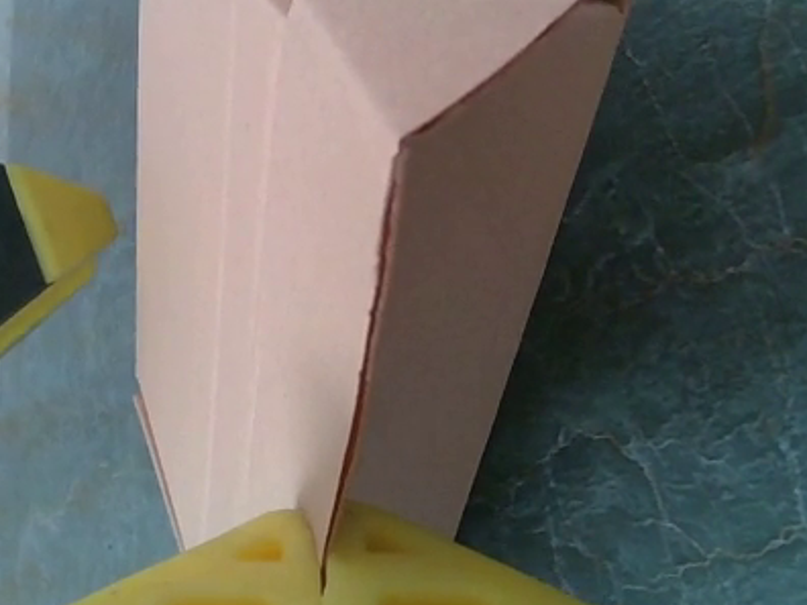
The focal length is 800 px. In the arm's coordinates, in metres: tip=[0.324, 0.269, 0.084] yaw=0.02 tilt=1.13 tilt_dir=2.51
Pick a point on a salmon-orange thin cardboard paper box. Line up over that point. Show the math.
Salmon-orange thin cardboard paper box: at (373, 64)
Going straight down, the gripper lands at: (693, 491)
Offset right in the picture ≈ 0.028 m, after correcting for the viewing angle (in raw pixels, the point is left of the landing spot)
Offset up in the picture ≈ 0.047 m
Picture right, in the arm's axes = (cos(yaw), sin(yaw)) = (cos(0.02), sin(0.02)) = (1.000, 0.020)
Picture up, in the arm's axes = (-sin(yaw), cos(yaw)) = (-0.020, 1.000)
Move = offset right × picture right + offset up × picture up = 0.028 × (1.000, 0.020) + 0.047 × (-0.020, 1.000) = (0.027, 0.048) m
Goal = tip + move = (0.324, 0.269) + (0.027, 0.048) = (0.351, 0.317) m
Distance to move = √(0.027² + 0.048²) = 0.055 m
Lined up before moving (within 0.02 m)? 0.055 ≥ 0.02, so no
